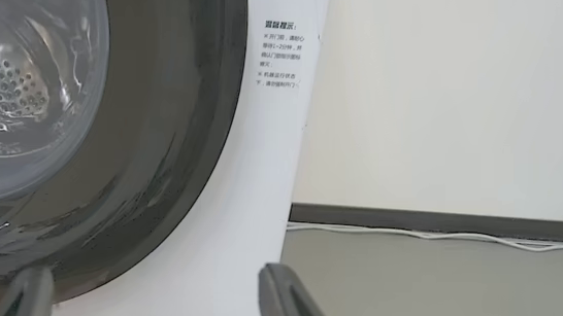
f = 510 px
So how far is the surface at (436, 284) from the surface at (260, 247) (inches)?
Answer: 20.7 in
So how far is the surface at (83, 73) from the surface at (499, 183) (inches)?
Answer: 30.7 in
So how far is the surface at (120, 82) from the surface at (346, 140) (inches)?
Answer: 23.3 in
Is the surface at (499, 183) nearer than 90 in to the camera or not? Write 1 for yes and 0 for no.
Answer: 1
For this image, determine the depth of the surface at (120, 82). [inches]
Answer: 13.1 in
Camera-to-surface at (346, 140) range (inches)?
Answer: 34.8 in
Which is closer to the camera if you compare the surface at (436, 284) and the surface at (83, 73)?
Answer: The surface at (83, 73)
